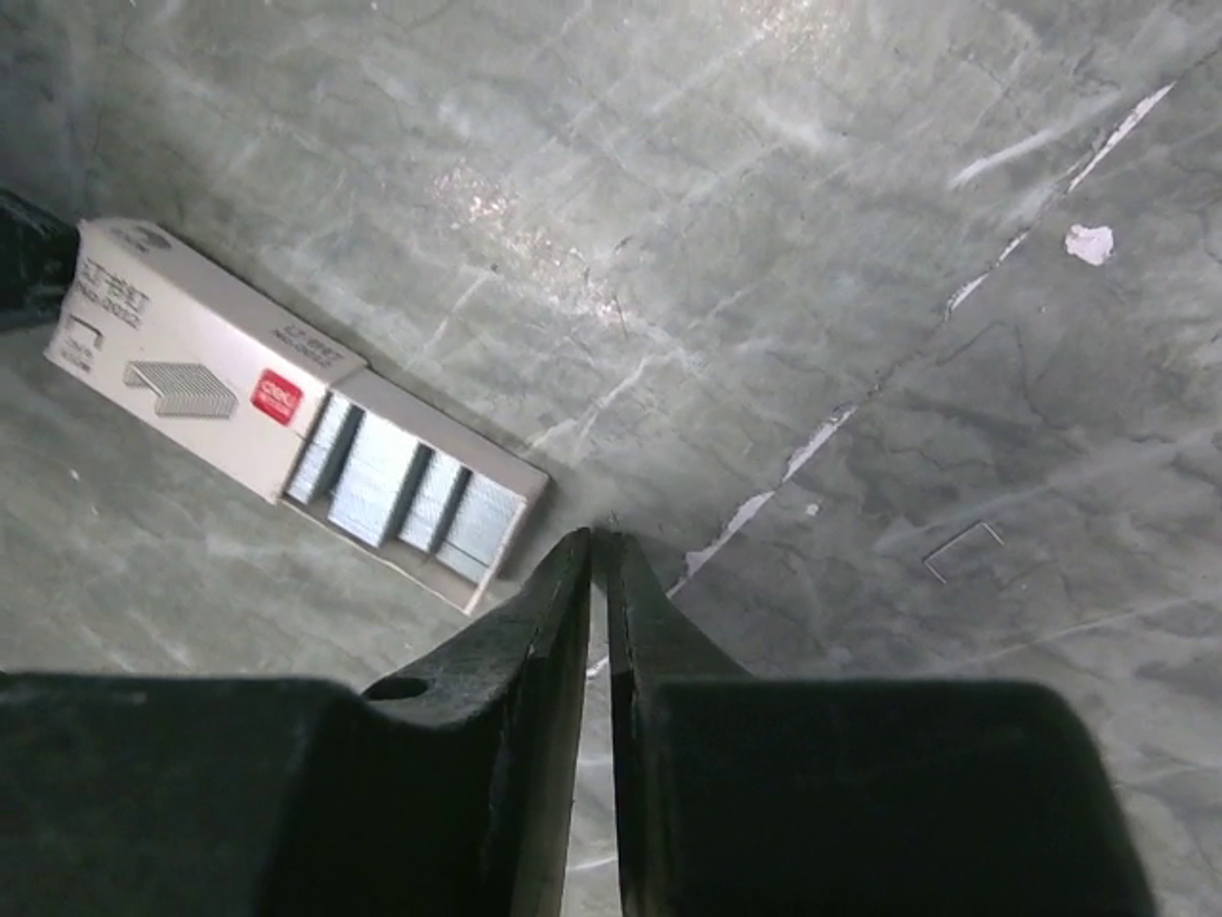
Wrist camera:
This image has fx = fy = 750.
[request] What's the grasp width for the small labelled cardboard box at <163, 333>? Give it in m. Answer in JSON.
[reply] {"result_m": 0.033}
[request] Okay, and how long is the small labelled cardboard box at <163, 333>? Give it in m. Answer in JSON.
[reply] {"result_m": 0.053}
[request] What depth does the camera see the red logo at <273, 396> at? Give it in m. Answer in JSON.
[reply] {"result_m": 0.139}
